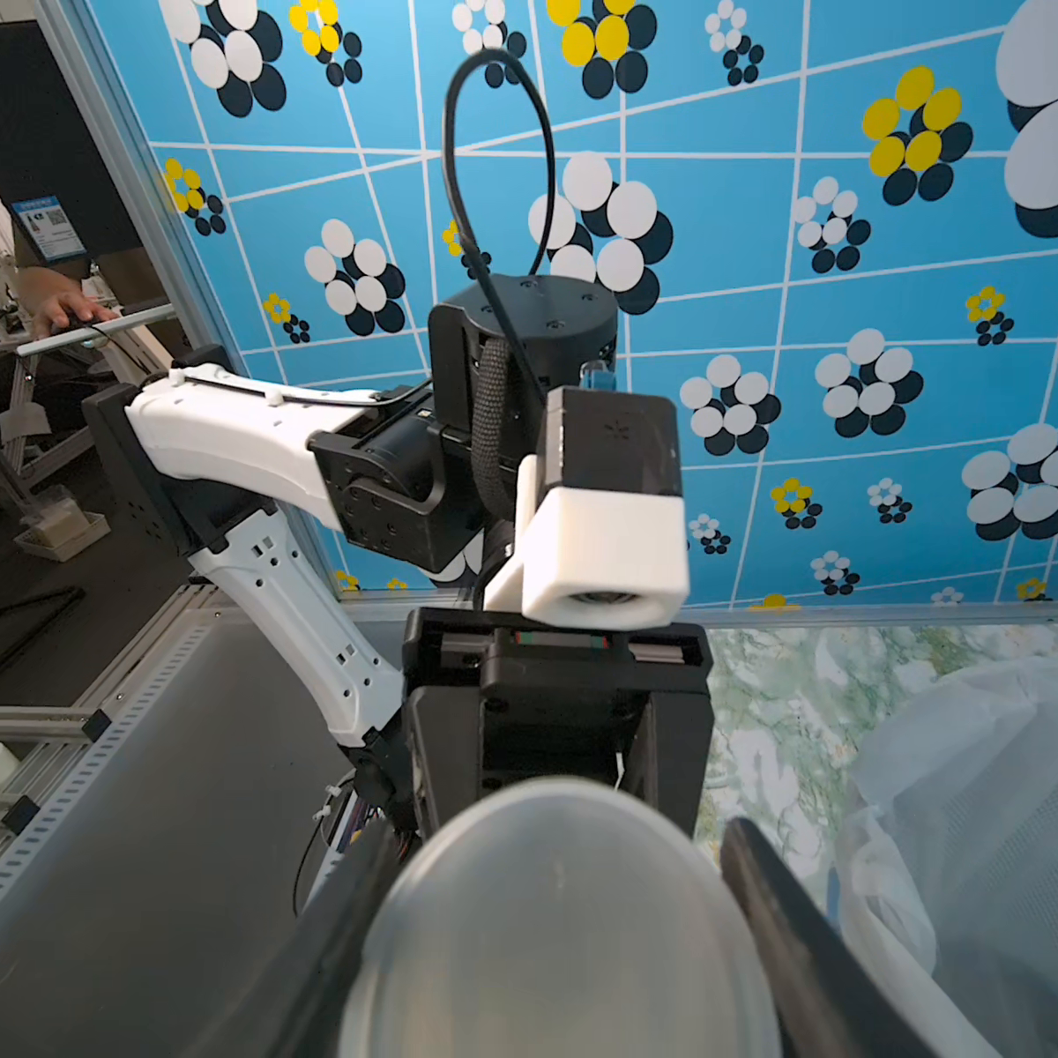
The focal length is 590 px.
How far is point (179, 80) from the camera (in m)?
0.547
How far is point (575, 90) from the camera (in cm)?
50.9
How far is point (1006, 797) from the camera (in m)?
0.327
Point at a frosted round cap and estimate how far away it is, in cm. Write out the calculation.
Pixel: (550, 897)
Opposite edges: (376, 918), (742, 918)
Apparent span = 742 - 376 = 366 px
True span ≈ 4.5 cm
Distance from the camera = focal length * true span / apparent span = 590 * 4.5 / 366 = 7.3 cm
